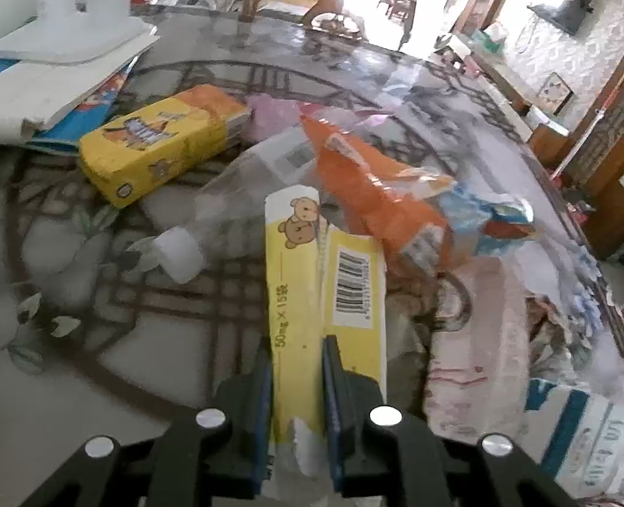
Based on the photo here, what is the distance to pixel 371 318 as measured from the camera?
5.80 inches

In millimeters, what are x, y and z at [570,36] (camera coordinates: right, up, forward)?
(2218, 1842, 2130)

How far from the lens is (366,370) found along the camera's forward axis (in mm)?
135

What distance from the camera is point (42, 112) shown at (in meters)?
0.23

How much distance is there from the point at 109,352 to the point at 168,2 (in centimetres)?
101.0

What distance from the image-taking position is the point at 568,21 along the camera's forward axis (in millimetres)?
2073

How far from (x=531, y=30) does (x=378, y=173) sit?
3.82 m

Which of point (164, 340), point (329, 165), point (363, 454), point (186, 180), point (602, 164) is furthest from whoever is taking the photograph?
point (602, 164)

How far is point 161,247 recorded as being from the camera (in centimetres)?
19.6

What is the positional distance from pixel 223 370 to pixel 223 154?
189 millimetres

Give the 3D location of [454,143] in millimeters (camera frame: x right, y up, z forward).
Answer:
(190, 146, 449)

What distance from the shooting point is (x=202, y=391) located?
0.597ft

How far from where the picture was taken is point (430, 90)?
0.55 meters

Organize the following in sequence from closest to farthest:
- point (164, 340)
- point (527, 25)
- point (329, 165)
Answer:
1. point (329, 165)
2. point (164, 340)
3. point (527, 25)

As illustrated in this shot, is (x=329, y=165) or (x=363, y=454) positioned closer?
(x=363, y=454)

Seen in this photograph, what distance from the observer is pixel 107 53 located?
326 mm

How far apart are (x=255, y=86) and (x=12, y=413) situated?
0.40 metres

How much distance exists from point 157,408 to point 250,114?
239mm

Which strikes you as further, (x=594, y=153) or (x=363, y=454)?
(x=594, y=153)

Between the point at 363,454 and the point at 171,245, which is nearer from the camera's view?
the point at 363,454

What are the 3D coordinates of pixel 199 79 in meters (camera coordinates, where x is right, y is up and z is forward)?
(-0.128, 0.201, 0.377)

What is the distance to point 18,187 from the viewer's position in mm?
220

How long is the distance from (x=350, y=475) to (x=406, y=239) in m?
0.11
